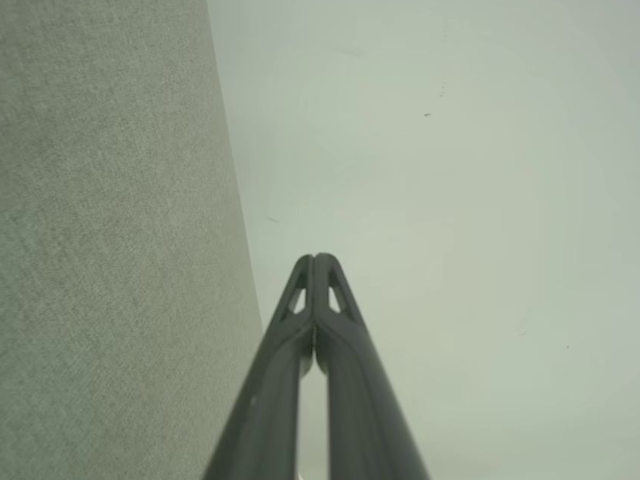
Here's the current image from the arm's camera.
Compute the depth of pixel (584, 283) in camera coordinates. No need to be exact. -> about 0.57 metres
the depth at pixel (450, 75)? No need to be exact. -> about 0.47 metres
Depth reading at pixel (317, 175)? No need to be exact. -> about 0.53 metres
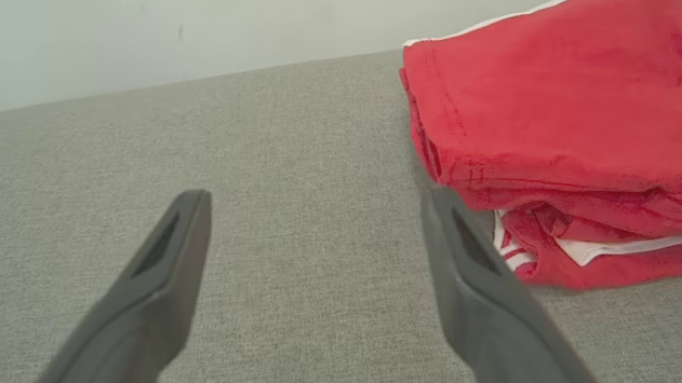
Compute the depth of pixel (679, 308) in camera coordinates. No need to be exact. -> about 0.23 metres
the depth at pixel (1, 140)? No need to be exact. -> about 0.41 metres
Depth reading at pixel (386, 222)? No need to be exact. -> about 0.28 metres
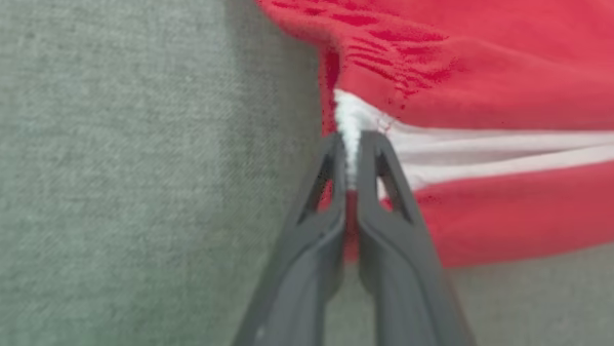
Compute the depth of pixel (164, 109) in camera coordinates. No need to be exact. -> about 0.13 metres
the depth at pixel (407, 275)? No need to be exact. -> about 0.07 metres
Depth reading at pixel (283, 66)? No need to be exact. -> about 0.15 metres
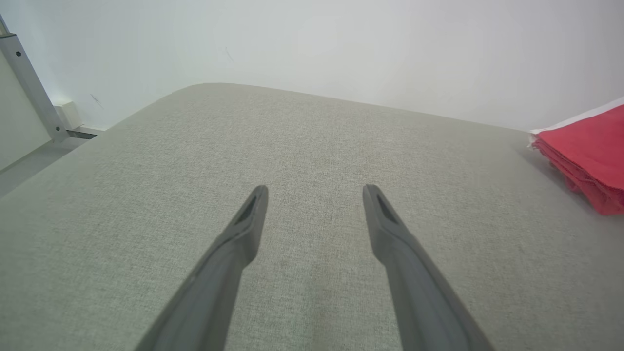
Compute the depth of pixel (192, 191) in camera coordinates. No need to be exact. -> about 0.22 metres
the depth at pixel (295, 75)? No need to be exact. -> about 0.61 metres
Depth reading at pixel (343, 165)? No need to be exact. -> about 0.27 metres
